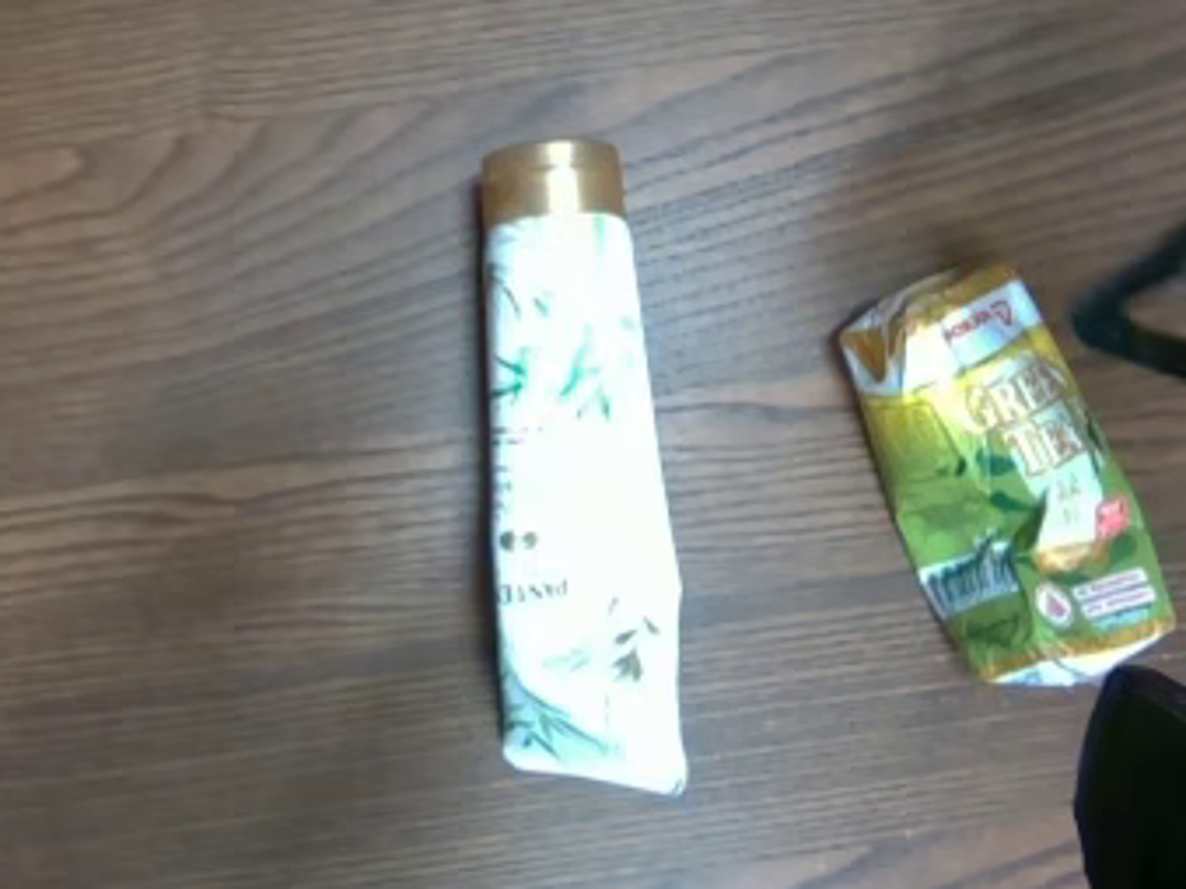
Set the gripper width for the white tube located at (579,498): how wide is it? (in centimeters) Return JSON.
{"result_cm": 5.3}
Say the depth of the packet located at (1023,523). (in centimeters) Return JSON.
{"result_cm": 35.2}
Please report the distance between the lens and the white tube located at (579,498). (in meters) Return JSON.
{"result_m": 0.356}
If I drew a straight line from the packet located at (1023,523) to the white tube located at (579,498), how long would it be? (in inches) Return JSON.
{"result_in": 5.5}
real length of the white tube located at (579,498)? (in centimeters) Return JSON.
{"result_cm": 20.2}
